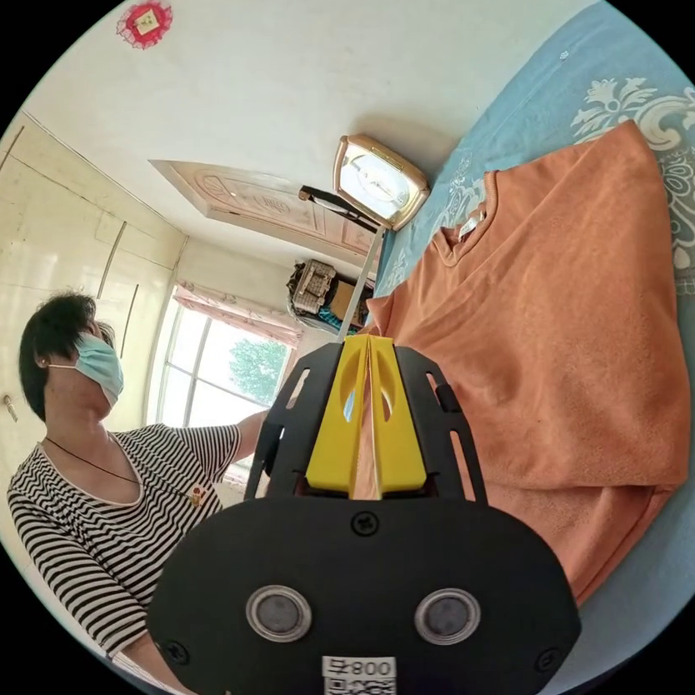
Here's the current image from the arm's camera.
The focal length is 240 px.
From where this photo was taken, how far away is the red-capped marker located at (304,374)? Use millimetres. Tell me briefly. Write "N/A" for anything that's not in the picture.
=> N/A
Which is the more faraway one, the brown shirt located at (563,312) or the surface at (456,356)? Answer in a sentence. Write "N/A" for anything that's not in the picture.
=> Of the brown shirt located at (563,312) and the surface at (456,356), the more remote from the camera is the surface at (456,356).
